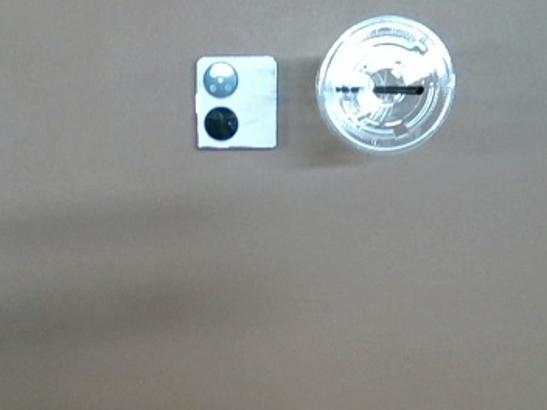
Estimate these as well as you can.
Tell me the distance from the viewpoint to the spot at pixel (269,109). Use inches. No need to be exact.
22
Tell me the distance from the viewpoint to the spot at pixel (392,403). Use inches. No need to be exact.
24
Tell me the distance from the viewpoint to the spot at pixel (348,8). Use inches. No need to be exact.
22
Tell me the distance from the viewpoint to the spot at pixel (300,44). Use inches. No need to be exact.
22
